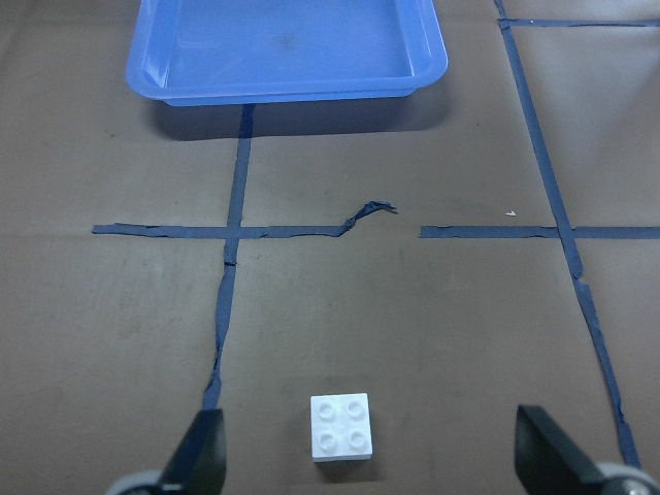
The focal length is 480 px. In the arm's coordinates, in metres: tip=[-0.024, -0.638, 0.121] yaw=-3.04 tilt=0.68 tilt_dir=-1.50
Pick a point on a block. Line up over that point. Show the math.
Block: pixel (340, 417)
Spot straight below the gripper: (351, 478)
Gap right in the picture ≈ -0.006 m
Gap up in the picture ≈ 0.027 m
Picture right, in the arm's axes = (cos(yaw), sin(yaw)) = (cos(-3.04), sin(-3.04)) = (-0.995, -0.101)
Picture up, in the arm's axes = (-sin(yaw), cos(yaw)) = (0.101, -0.995)
Move = gap right × picture right + gap up × picture up = -0.006 × (-0.995, -0.101) + 0.027 × (0.101, -0.995) = (0.009, -0.026) m
Goal = tip + move = (-0.024, -0.638) + (0.009, -0.026) = (-0.015, -0.664) m
Distance to move = √(0.009² + (-0.026)²) = 0.028 m
Already lined up (within 0.02 m)? 0.028 ≥ 0.02, so no
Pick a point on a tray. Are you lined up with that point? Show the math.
Tray: pixel (200, 52)
Spot straight below the gripper: (351, 478)
Gap right in the picture ≈ -0.132 m
Gap up in the picture ≈ 0.363 m
Picture right, in the arm's axes = (cos(yaw), sin(yaw)) = (cos(-3.04), sin(-3.04)) = (-0.995, -0.101)
Picture up, in the arm's axes = (-sin(yaw), cos(yaw)) = (0.101, -0.995)
Move = gap right × picture right + gap up × picture up = -0.132 × (-0.995, -0.101) + 0.363 × (0.101, -0.995) = (0.168, -0.348) m
Goal = tip + move = (-0.024, -0.638) + (0.168, -0.348) = (0.144, -0.986) m
Distance to move = √(0.168² + (-0.348)²) = 0.386 m
Lined up (within 0.02 m)? 0.386 ≥ 0.02, so no
